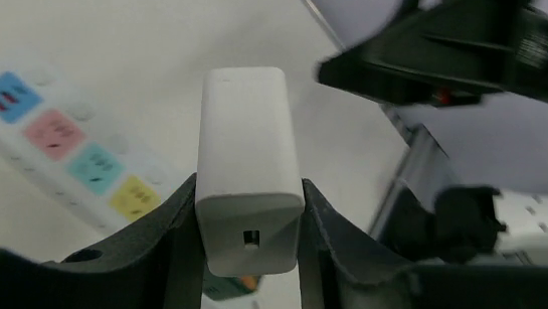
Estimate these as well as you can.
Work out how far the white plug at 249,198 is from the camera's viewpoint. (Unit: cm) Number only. 11.1
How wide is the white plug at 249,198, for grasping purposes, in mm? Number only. 30
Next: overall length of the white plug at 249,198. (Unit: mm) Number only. 73
